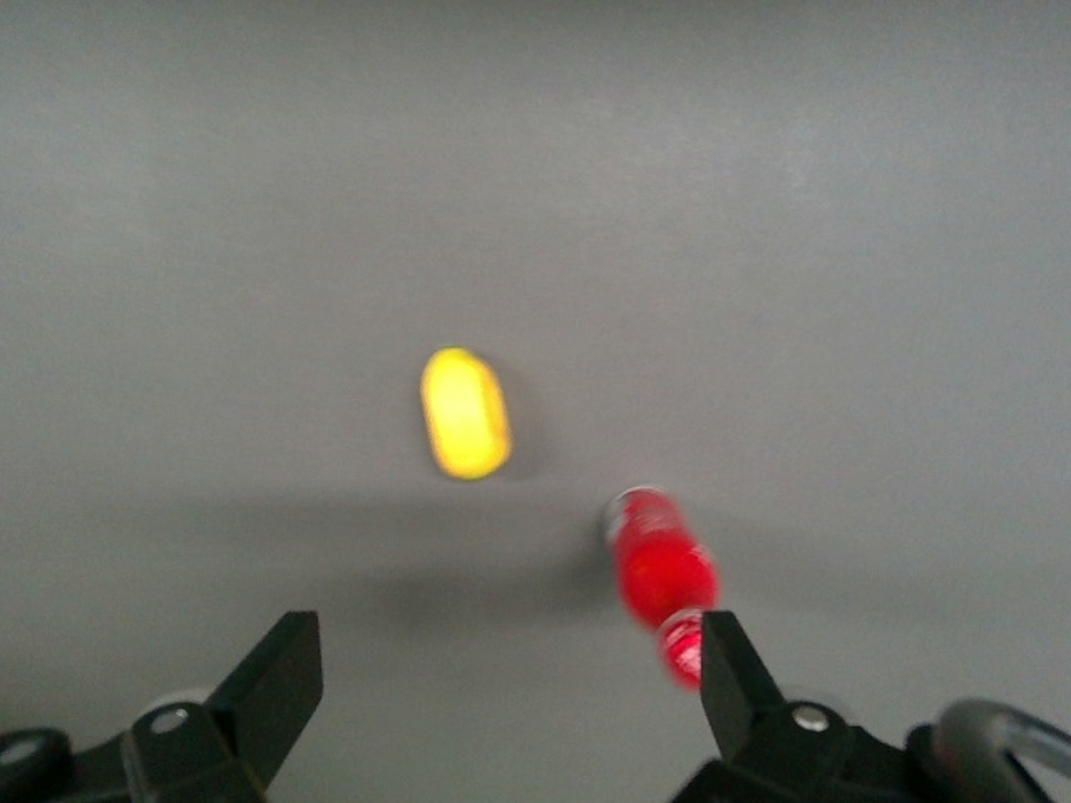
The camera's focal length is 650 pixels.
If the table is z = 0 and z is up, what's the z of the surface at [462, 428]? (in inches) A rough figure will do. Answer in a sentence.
It's 2 inches up.
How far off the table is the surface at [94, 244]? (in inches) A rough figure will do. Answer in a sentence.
Its height is 0 inches.
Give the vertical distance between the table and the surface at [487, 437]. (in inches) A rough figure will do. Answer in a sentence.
Its height is 2 inches.
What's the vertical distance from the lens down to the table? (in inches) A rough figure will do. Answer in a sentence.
It's 17 inches up.
